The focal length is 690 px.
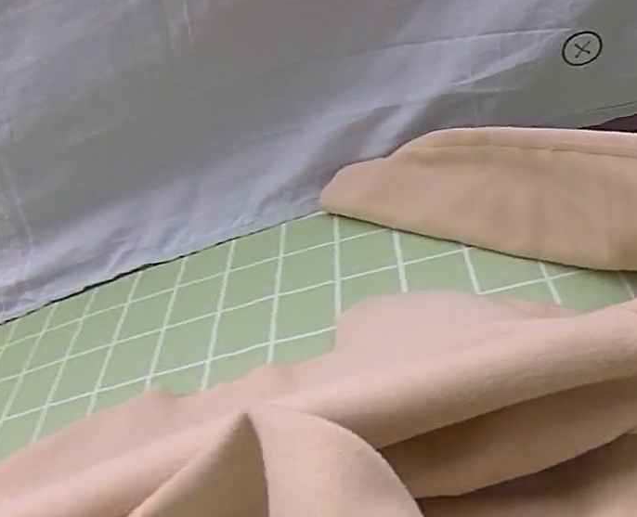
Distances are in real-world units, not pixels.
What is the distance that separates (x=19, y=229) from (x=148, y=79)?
170 millimetres

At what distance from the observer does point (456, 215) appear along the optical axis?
0.40 metres

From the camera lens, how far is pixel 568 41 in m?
0.40

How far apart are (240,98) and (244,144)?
3.5 centimetres

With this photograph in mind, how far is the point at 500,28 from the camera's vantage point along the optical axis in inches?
16.20

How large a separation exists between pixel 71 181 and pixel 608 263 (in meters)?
0.38

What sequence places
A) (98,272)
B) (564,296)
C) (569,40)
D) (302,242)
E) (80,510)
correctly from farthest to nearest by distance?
(98,272) > (302,242) > (569,40) > (564,296) > (80,510)

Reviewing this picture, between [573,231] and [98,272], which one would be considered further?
[98,272]

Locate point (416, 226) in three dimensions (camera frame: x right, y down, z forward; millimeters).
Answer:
(59, -20, 419)

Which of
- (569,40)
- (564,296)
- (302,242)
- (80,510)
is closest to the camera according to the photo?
(80,510)

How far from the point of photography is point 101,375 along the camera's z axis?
0.41 meters

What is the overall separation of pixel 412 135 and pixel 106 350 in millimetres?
243

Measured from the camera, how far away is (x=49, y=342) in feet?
1.54

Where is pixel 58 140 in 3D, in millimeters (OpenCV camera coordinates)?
(-187, -94, 480)

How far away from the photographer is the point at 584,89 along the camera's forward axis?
0.42 meters

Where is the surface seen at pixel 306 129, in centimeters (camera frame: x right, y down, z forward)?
(-0.9, -9.0, 47.4)

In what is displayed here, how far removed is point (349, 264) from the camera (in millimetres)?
418

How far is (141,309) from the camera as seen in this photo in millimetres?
459

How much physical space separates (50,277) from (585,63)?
418mm

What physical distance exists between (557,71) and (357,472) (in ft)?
1.16

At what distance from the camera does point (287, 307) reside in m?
0.40

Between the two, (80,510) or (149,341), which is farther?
(149,341)

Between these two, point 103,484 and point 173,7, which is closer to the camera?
point 103,484
